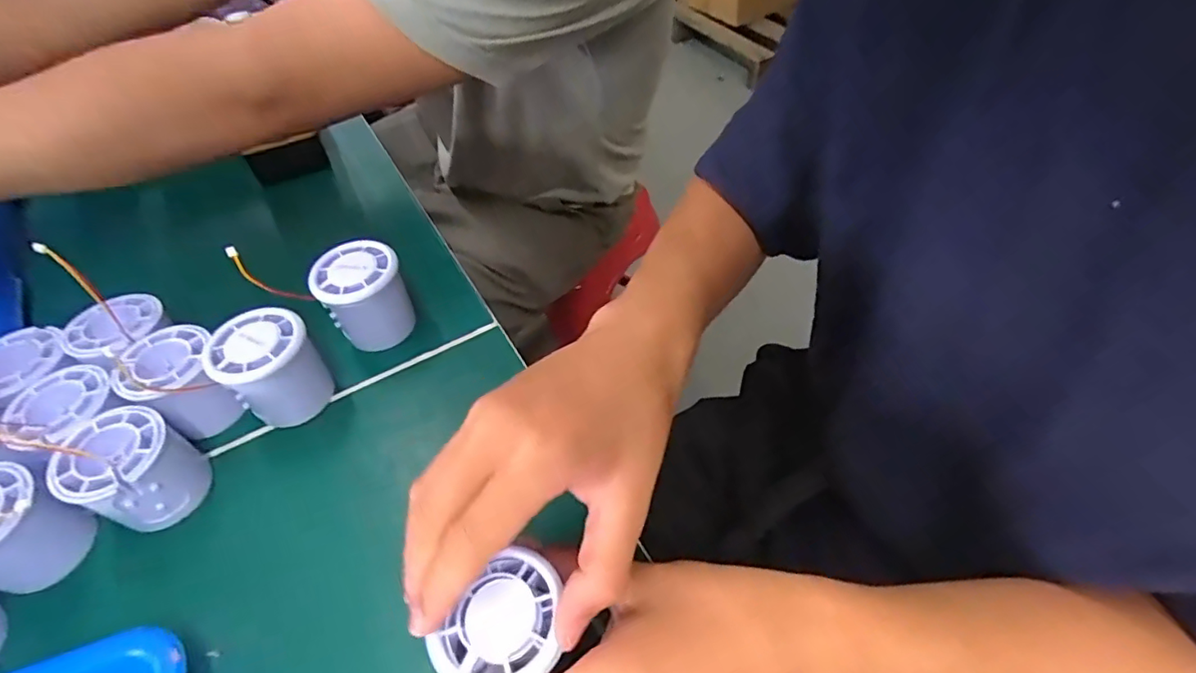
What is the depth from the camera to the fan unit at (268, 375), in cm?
35.8
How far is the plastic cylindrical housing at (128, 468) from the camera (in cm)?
32.0
